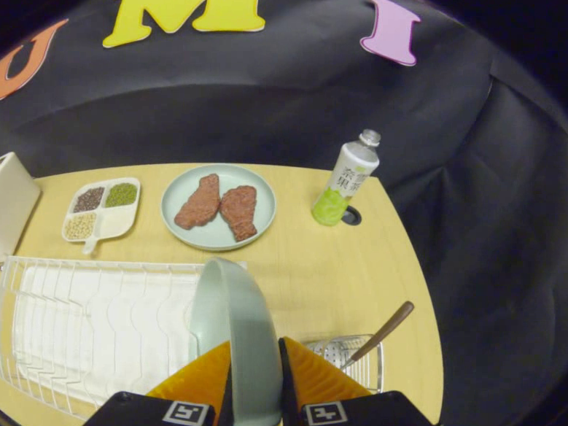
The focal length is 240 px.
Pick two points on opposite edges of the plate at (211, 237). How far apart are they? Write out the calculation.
True span ≈ 21.1 cm
Edge pixels: (161, 207), (275, 207)
Apparent span = 275 − 161 = 114 px
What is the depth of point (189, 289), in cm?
33.2
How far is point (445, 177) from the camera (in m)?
0.614
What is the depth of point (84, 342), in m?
0.252
